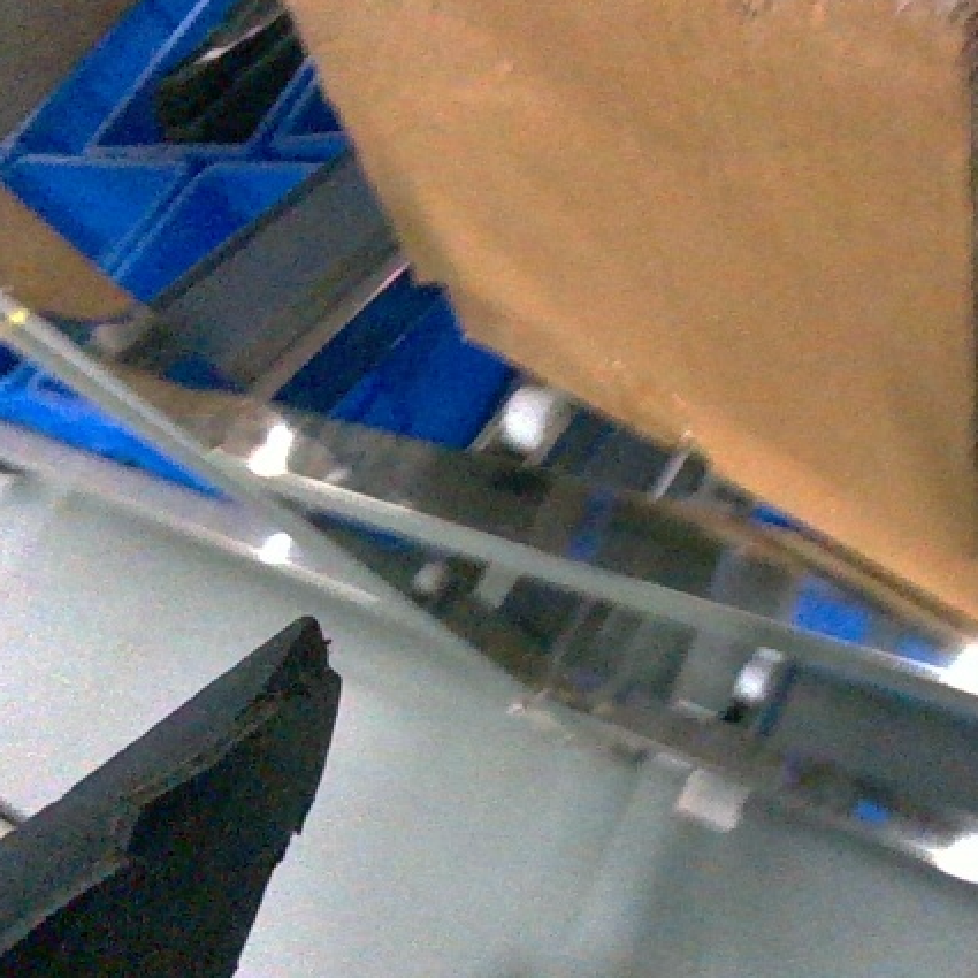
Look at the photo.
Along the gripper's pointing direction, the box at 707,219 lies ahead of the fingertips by 15 centimeters.
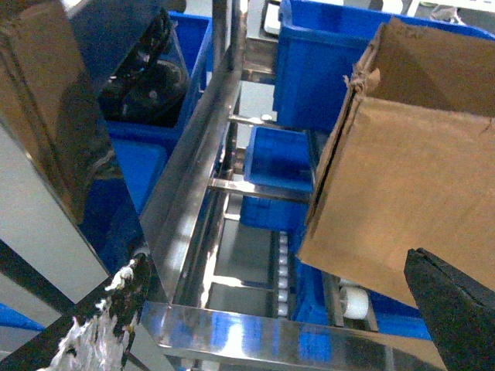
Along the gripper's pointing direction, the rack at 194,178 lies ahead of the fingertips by 34 centimeters.
